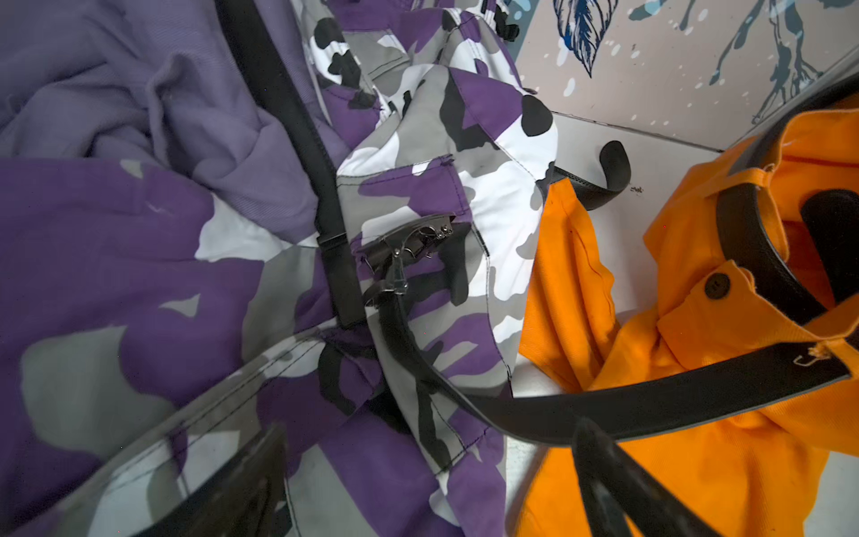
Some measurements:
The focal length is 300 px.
[request] Need the vertical delta between the gripper's pointing axis and the buckle at pixel [410, 243] in gripper coordinates. Report lengths in centimeters. Number only. Positive means down.
[reply] -0.3
[request] How far across, left or right, is the buckle at pixel [410, 243] from the jaws? Report lengths in centimeters. Number only. Count left as positive.
[reply] 1.2
[request] Teleop check — nudging the hand 22 cm forward, would it still be short of the buckle at pixel [410, 243]?
[reply] No
